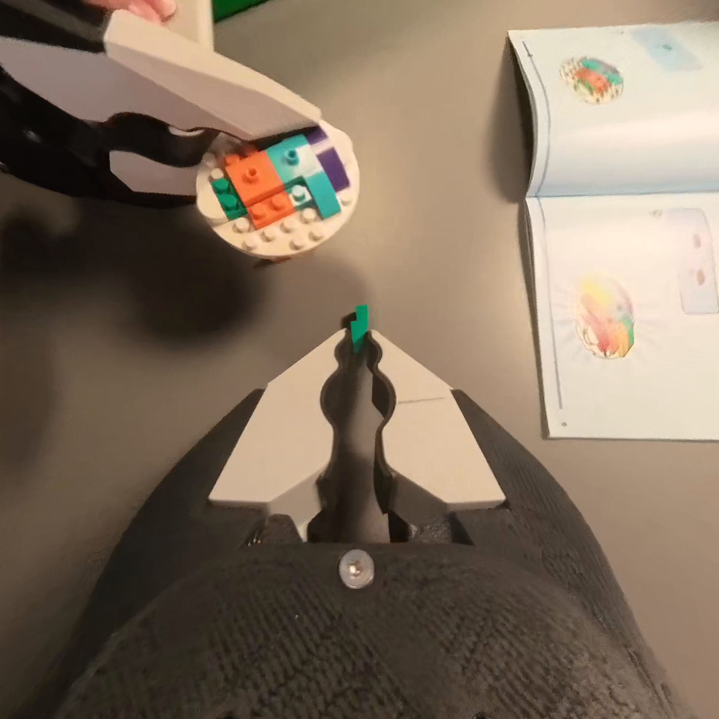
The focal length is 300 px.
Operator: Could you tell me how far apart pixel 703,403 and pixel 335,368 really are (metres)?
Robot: 0.17
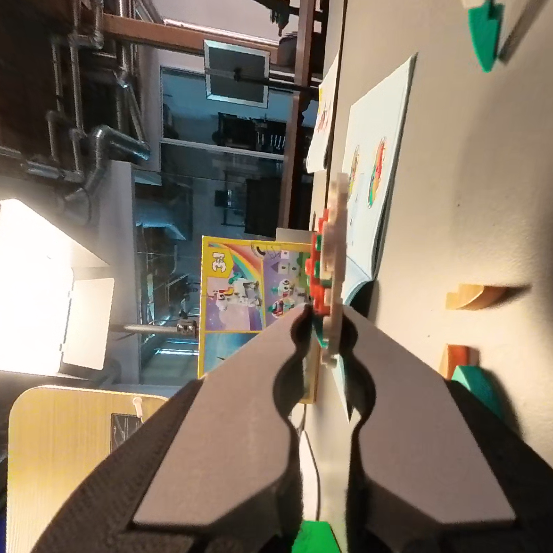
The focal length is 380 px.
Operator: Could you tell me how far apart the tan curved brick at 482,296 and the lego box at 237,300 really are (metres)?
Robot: 0.35
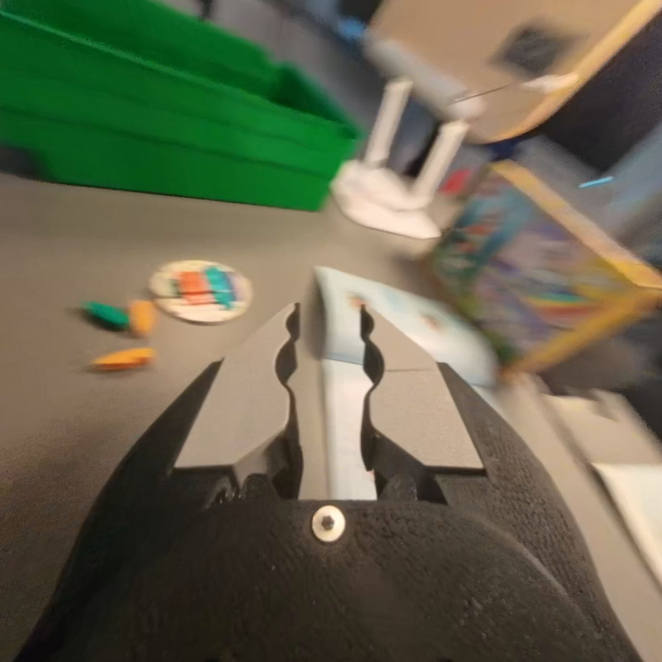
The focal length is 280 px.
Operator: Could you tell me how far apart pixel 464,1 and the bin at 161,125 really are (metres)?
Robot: 0.39
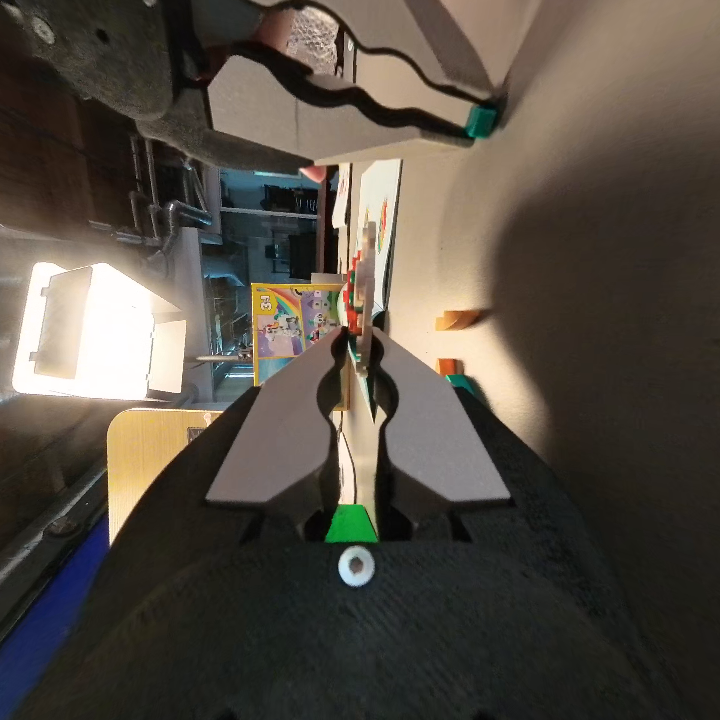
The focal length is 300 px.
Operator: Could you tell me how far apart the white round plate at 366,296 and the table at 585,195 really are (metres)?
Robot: 0.06
